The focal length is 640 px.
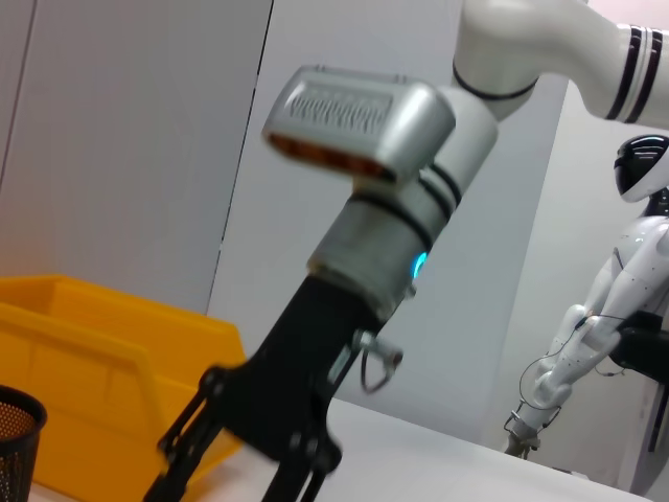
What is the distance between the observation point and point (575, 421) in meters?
2.400

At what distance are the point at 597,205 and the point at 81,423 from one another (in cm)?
227.0

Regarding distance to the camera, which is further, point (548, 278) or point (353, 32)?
point (548, 278)

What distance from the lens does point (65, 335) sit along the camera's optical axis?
426mm

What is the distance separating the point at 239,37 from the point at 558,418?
6.811ft

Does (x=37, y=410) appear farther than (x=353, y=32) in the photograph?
No

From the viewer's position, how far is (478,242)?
803mm

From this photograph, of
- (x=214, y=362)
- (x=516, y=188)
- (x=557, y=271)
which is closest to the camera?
(x=214, y=362)

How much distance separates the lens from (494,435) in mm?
2486

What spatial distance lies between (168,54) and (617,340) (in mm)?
1502

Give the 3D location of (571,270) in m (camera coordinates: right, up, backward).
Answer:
(0.911, -0.062, -2.403)

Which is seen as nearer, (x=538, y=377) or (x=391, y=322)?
(x=391, y=322)

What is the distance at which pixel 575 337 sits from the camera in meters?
1.797

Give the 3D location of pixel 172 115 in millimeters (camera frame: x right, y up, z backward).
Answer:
(-172, 154, -710)

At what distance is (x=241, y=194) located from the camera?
88.8cm

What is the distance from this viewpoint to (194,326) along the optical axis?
541 millimetres

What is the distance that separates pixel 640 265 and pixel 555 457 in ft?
3.265

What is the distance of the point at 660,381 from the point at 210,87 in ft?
5.174

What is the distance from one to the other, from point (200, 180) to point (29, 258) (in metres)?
0.282

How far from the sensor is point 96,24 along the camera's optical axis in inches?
22.30

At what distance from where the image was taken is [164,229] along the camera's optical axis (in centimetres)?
74.7

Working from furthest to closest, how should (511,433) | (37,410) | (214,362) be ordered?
(511,433) > (214,362) > (37,410)

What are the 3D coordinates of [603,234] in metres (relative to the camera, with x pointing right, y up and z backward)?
(1.016, 0.071, -2.368)
